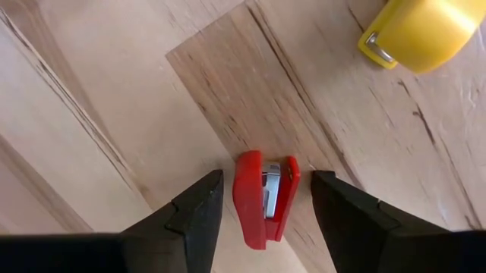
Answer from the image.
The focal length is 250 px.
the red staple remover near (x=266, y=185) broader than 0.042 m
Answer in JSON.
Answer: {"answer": false}
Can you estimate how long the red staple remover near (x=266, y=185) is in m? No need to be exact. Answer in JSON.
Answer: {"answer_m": 0.04}
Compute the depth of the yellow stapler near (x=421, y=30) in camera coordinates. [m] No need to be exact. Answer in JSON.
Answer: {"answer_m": 0.07}
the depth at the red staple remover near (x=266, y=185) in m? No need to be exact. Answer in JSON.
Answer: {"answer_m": 0.10}
